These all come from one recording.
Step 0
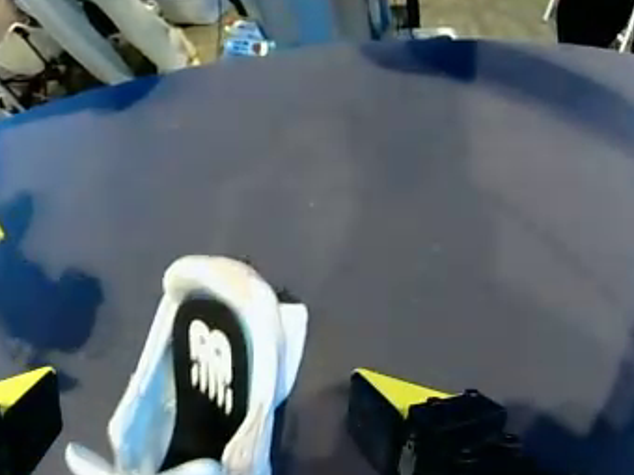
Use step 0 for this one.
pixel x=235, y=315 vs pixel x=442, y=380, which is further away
Pixel x=442, y=380
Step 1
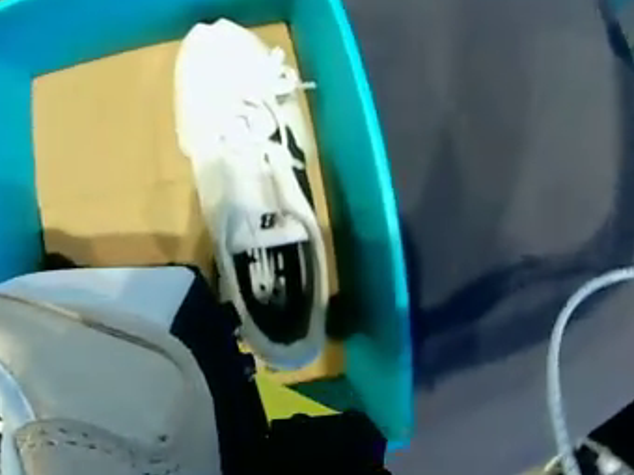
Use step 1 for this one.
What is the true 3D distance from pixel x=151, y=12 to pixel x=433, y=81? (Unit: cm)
Approx. 29.4 cm
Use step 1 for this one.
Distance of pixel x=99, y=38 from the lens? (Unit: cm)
Approx. 29.0 cm
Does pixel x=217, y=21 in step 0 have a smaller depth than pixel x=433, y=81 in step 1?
No
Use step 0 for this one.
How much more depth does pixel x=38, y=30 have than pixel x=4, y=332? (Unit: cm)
Approx. 96.0 cm
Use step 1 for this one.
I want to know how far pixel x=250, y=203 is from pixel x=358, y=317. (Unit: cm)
Approx. 14.0 cm
